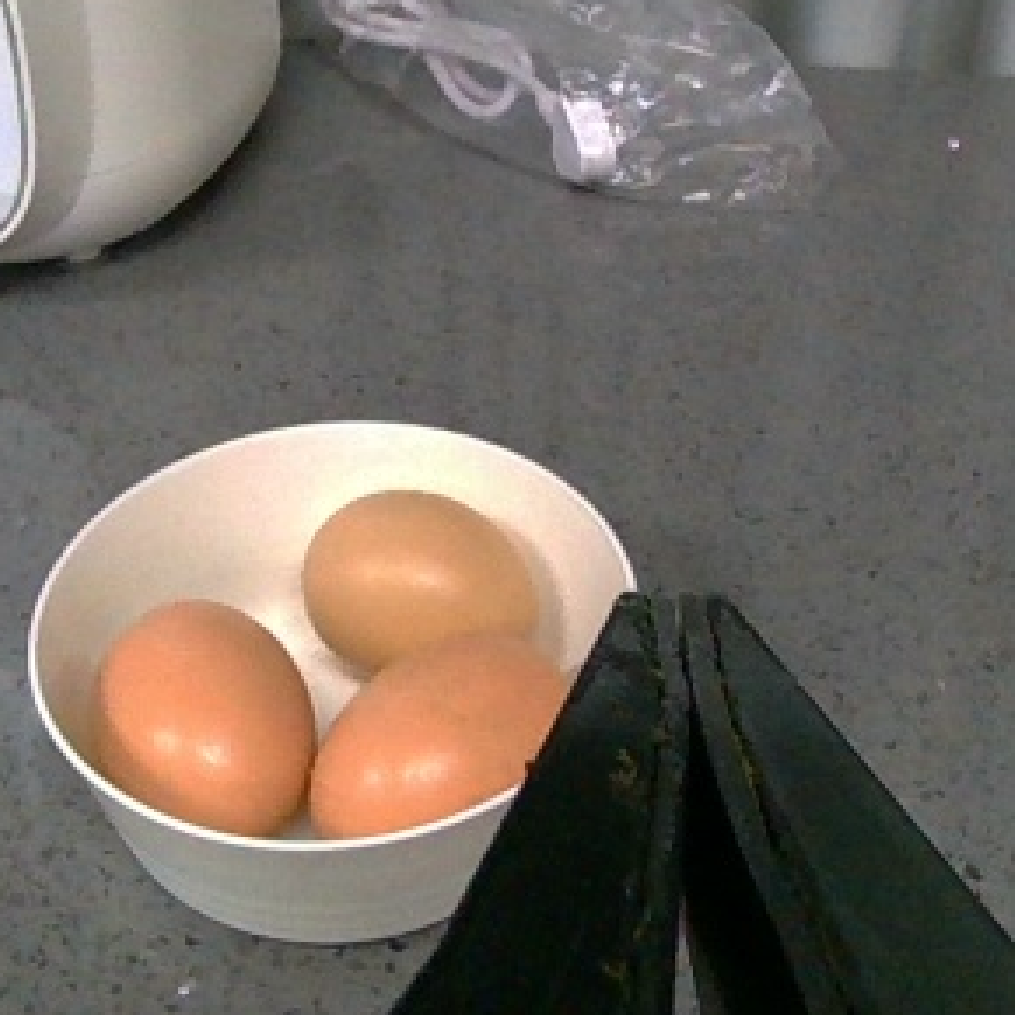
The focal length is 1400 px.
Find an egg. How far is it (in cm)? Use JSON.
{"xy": [201, 698], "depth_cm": 26.2}
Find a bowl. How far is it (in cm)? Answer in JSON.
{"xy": [225, 516], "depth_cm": 31.9}
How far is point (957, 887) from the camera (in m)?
0.070
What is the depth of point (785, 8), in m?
0.705
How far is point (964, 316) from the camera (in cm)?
47.7
